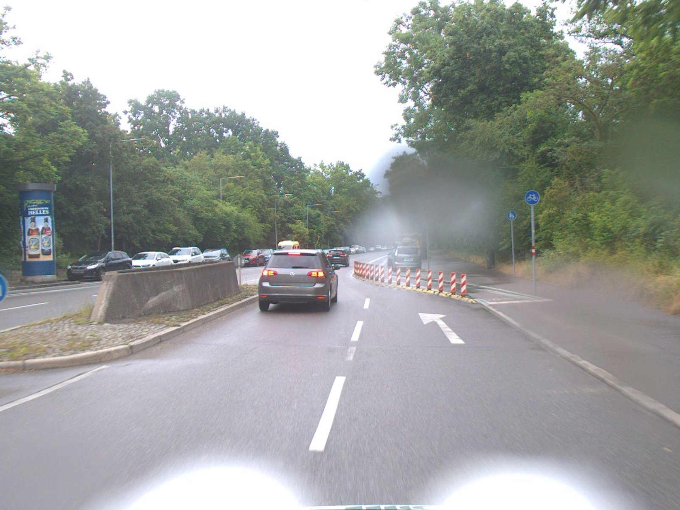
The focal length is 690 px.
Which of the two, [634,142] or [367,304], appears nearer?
[367,304]

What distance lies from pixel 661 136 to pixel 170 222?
119ft

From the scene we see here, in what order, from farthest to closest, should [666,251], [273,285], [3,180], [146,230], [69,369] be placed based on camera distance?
[146,230] → [3,180] → [666,251] → [273,285] → [69,369]

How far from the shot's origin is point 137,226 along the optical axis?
49.3 metres

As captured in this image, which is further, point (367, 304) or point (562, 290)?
point (562, 290)

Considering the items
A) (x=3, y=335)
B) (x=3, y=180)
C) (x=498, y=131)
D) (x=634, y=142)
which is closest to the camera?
(x=3, y=335)

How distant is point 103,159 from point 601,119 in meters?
28.7

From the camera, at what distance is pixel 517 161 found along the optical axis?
112ft

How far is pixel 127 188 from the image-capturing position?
164 feet

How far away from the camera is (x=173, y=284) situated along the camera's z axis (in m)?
14.5

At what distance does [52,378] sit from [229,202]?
187 ft

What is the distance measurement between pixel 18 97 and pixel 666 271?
26977 mm

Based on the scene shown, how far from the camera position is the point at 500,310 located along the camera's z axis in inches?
633

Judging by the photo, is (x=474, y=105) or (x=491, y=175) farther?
(x=474, y=105)

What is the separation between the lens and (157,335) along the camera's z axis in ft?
37.8

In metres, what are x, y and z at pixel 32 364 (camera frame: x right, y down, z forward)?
(-3.93, 1.34, 8.92)

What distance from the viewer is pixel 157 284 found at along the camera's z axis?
14040mm

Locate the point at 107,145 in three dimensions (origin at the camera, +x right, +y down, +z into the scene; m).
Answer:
(-14.24, -6.43, 42.60)

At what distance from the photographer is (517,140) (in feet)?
114

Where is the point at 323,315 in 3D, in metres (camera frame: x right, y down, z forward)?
(-0.39, 1.32, 15.82)

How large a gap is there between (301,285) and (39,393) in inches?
323

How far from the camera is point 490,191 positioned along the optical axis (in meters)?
35.1

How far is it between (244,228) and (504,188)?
3963 centimetres
